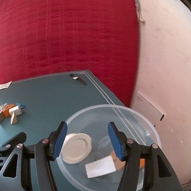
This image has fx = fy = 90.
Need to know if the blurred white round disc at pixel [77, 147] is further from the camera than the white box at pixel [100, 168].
yes

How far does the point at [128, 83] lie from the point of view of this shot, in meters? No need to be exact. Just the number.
0.88

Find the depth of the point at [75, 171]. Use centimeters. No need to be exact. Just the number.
12

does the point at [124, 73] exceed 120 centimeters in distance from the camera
no

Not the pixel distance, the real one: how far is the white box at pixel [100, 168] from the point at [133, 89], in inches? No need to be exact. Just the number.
37

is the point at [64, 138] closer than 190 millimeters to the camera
yes

